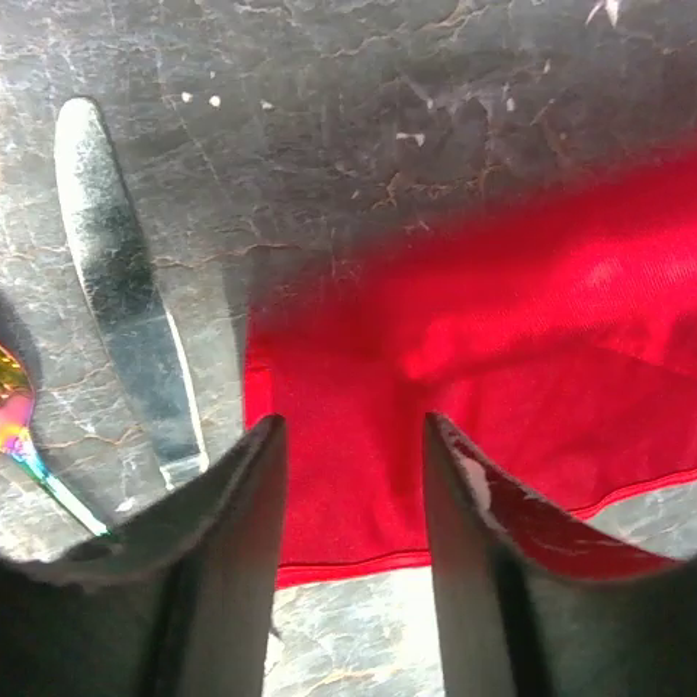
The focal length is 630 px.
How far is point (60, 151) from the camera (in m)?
0.157
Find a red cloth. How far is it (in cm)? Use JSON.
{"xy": [659, 327], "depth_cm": 25.4}
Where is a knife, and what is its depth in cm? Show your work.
Position in the image: (108, 246)
Edges: (89, 305), (154, 283)
Apparent size = sqrt((154 - 89)^2 + (305 - 283)^2) = 69 px
Real size ≈ 1.9 cm
Depth = focal length * real size / apparent size = 630 * 1.9 / 69 = 17.3 cm
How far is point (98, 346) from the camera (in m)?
0.182
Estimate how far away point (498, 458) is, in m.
0.256
